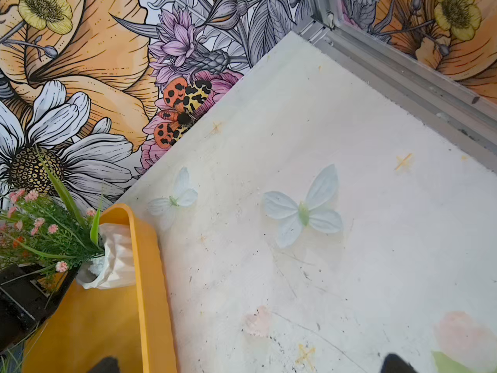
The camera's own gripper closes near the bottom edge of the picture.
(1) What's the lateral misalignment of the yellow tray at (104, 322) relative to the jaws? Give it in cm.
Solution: Left by 24.2 cm.
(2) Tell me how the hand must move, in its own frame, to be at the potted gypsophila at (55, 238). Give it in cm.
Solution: Left by 25.3 cm; down by 8.6 cm; forward by 23.0 cm.
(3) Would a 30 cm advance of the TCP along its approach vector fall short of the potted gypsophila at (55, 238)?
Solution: Nope.
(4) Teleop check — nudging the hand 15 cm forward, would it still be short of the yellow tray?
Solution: Yep.
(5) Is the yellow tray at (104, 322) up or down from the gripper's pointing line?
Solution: Down.
